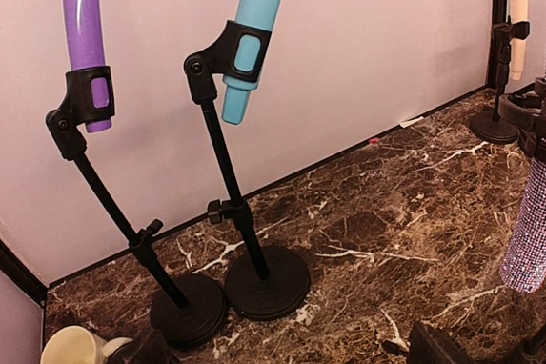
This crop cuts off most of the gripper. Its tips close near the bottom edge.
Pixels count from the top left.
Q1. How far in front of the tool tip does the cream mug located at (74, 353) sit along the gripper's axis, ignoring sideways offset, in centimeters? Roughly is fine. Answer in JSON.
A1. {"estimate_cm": 13}

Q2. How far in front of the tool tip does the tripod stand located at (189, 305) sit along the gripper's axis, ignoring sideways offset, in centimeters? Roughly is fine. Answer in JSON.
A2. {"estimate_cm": 23}

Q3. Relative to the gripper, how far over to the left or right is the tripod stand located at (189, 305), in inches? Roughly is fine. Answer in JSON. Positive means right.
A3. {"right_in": -5}

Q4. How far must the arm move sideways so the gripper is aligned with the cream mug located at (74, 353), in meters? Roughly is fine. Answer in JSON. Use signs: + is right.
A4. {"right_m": -0.26}

